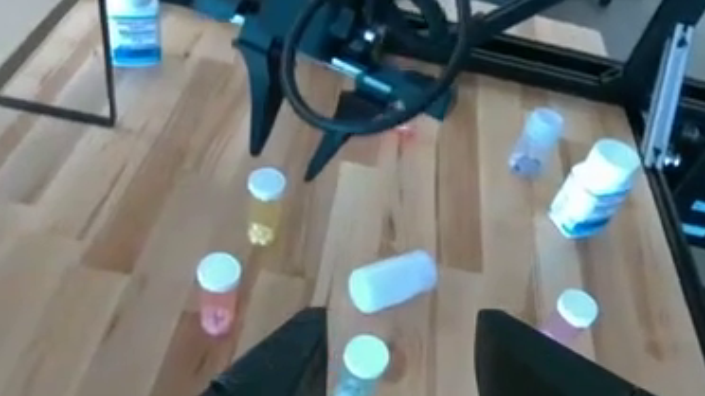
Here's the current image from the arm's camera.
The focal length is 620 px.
camera to the spot at (558, 292) distance pls
Report lengths in millimeters. Number only.
498

Which one is deeper in the image, the spot at (239, 129) or the spot at (376, 18)?
spot at (239, 129)

So how far away from us is the spot at (243, 281) in this picture in millimeters? Number only.
450

Along the viewing direction, how far away is the spot at (124, 290) in millimeters? Number only.
426

Quick one: depth of the spot at (249, 393) in millimeters? Number only.
71

Distance, the spot at (243, 281) to the spot at (124, 290) in millimeters? Number only.
83

